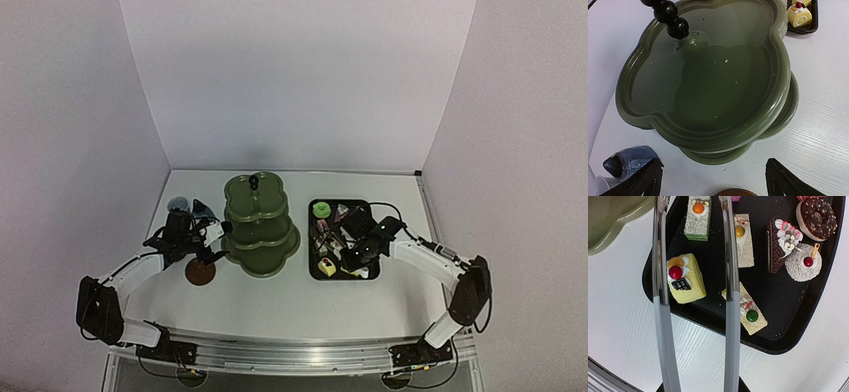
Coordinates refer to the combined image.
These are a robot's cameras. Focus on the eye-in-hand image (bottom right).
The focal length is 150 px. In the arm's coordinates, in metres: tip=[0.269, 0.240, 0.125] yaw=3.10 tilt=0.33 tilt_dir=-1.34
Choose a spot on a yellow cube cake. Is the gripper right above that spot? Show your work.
Yellow cube cake: pixel (687, 282)
Spot straight below the gripper: (710, 331)
Gap right in the picture ≈ -0.023 m
Gap up in the picture ≈ 0.062 m
Picture right, in the arm's axes = (cos(yaw), sin(yaw)) = (cos(3.10), sin(3.10)) = (-0.999, 0.042)
Picture up, in the arm's axes = (-sin(yaw), cos(yaw)) = (-0.042, -0.999)
Move = gap right · picture right + gap up · picture up = -0.023 · (-0.999, 0.042) + 0.062 · (-0.042, -0.999) = (0.020, -0.063) m
Target = tip + move = (0.269, 0.240) + (0.020, -0.063) = (0.289, 0.177) m
Length of the move = √(0.020² + (-0.063)²) = 0.066 m
Lined up (within 0.02 m)? 0.066 ≥ 0.02, so no
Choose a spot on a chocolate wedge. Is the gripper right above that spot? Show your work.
Chocolate wedge: pixel (783, 245)
Spot straight below the gripper: (710, 331)
Gap right in the picture ≈ 0.091 m
Gap up in the picture ≈ 0.109 m
Picture right, in the arm's axes = (cos(yaw), sin(yaw)) = (cos(3.10), sin(3.10)) = (-0.999, 0.042)
Picture up, in the arm's axes = (-sin(yaw), cos(yaw)) = (-0.042, -0.999)
Move = gap right · picture right + gap up · picture up = 0.091 · (-0.999, 0.042) + 0.109 · (-0.042, -0.999) = (-0.095, -0.105) m
Target = tip + move = (0.269, 0.240) + (-0.095, -0.105) = (0.174, 0.135) m
Length of the move = √((-0.095)² + (-0.105)²) = 0.142 m
Lined up (within 0.02 m)? 0.142 ≥ 0.02, so no
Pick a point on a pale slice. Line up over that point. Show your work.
Pale slice: pixel (746, 245)
Spot straight below the gripper: (710, 331)
Gap right in the picture ≈ 0.044 m
Gap up in the picture ≈ 0.106 m
Picture right, in the arm's axes = (cos(yaw), sin(yaw)) = (cos(3.10), sin(3.10)) = (-0.999, 0.042)
Picture up, in the arm's axes = (-sin(yaw), cos(yaw)) = (-0.042, -0.999)
Move = gap right · picture right + gap up · picture up = 0.044 · (-0.999, 0.042) + 0.106 · (-0.042, -0.999) = (-0.048, -0.104) m
Target = tip + move = (0.269, 0.240) + (-0.048, -0.104) = (0.221, 0.136) m
Length of the move = √((-0.048)² + (-0.104)²) = 0.115 m
Lined up before the move (within 0.02 m)? 0.115 ≥ 0.02, so no
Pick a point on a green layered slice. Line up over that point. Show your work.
Green layered slice: pixel (697, 218)
Spot straight below the gripper: (710, 331)
Gap right in the picture ≈ -0.012 m
Gap up in the picture ≈ 0.140 m
Picture right, in the arm's axes = (cos(yaw), sin(yaw)) = (cos(3.10), sin(3.10)) = (-0.999, 0.042)
Picture up, in the arm's axes = (-sin(yaw), cos(yaw)) = (-0.042, -0.999)
Move = gap right · picture right + gap up · picture up = -0.012 · (-0.999, 0.042) + 0.140 · (-0.042, -0.999) = (0.006, -0.140) m
Target = tip + move = (0.269, 0.240) + (0.006, -0.140) = (0.275, 0.100) m
Length of the move = √(0.006² + (-0.140)²) = 0.140 m
Lined up before the move (within 0.02 m)? 0.140 ≥ 0.02, so no
